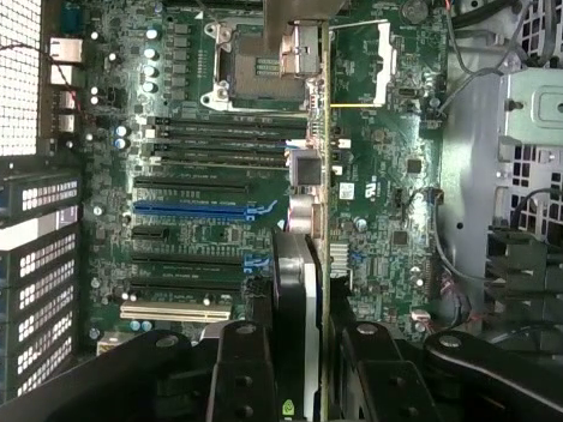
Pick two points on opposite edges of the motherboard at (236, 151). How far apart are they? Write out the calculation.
Physical size ≈ 29.1 cm
Edges: (74, 147), (439, 158)
Size in pixels = √((439 − 74)² + (158 − 147)²) = 365 px
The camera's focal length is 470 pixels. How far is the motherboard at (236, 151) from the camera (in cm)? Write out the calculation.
Depth = focal length × physical size ÷ size in pixels = 470 × 29.1 ÷ 365 = 37.5 cm
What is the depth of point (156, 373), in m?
0.091
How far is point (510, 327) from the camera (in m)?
0.311
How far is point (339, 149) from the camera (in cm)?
37.0
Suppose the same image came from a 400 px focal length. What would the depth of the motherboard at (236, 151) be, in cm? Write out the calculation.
Depth = focal length × physical size ÷ size in pixels = 400 × 29.1 ÷ 365 = 31.9 cm
